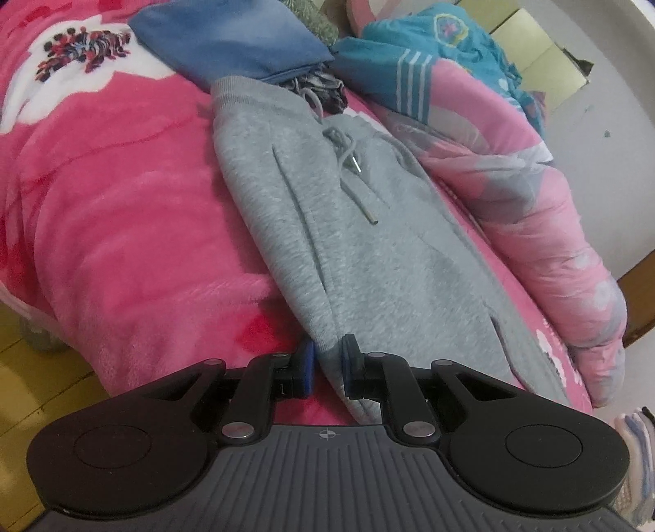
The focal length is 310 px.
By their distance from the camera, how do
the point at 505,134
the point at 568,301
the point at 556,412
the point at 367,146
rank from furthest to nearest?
the point at 568,301, the point at 505,134, the point at 367,146, the point at 556,412

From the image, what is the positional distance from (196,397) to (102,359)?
3.17 inches

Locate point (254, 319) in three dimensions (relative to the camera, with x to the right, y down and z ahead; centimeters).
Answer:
(-4.4, 2.5, 16.5)

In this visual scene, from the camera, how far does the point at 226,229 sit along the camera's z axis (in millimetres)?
186

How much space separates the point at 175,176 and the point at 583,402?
40.24 inches

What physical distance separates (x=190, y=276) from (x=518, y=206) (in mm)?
676

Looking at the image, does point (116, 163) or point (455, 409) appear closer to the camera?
point (455, 409)

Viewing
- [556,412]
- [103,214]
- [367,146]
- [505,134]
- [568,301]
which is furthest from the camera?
[568,301]

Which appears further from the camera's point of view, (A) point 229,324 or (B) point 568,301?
(B) point 568,301

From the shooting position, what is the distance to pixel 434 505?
0.136ft

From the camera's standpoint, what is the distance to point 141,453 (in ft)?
0.158

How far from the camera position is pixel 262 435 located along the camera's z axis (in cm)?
6.3

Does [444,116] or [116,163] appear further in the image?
[444,116]

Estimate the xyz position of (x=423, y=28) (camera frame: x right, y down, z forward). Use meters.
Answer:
(0.241, -0.661, 0.601)

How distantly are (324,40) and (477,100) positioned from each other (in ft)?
1.308

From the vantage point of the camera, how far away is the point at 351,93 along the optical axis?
61.1 cm

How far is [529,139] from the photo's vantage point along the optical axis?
53.8cm

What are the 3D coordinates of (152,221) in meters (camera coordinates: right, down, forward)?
(-0.106, -0.031, 0.155)

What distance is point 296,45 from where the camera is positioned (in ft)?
1.071

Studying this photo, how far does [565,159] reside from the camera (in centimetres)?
183.9

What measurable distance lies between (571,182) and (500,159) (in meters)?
2.156

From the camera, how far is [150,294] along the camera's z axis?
0.132m
